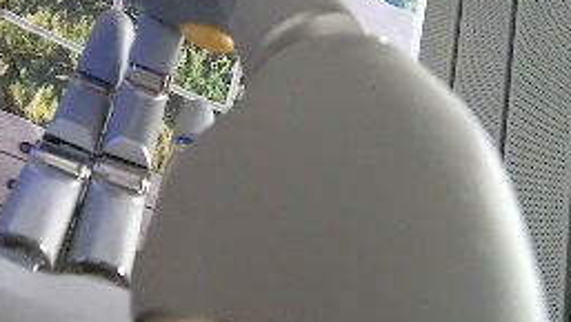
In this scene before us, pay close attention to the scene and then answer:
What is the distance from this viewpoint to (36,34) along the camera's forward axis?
0.592 metres

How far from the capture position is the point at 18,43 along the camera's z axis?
0.579m

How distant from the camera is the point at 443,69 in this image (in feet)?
6.026

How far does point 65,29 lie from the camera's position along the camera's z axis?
612mm

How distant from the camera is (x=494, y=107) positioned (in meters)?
1.645

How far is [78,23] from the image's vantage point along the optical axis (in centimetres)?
62.3

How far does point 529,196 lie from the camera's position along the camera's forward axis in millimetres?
1483

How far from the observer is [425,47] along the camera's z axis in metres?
1.924

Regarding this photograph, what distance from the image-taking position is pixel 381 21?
0.852 meters
